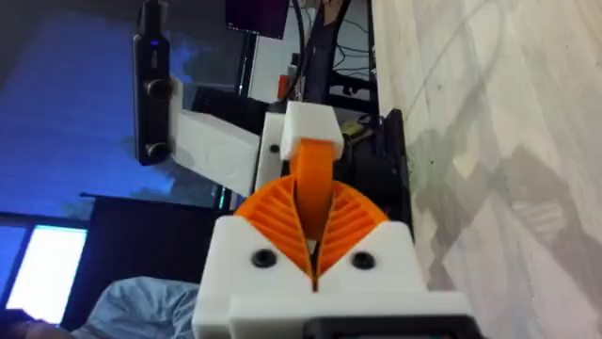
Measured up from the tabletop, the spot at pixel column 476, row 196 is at 0.000 m.
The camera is 0.216 m above the tabletop.
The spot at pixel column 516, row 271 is 0.000 m above the tabletop.
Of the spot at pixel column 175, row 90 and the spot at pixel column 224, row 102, the spot at pixel column 224, row 102 is lower.
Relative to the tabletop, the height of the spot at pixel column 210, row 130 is 0.241 m.
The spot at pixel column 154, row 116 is 0.291 m above the tabletop.
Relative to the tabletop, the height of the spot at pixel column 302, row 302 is 0.194 m.
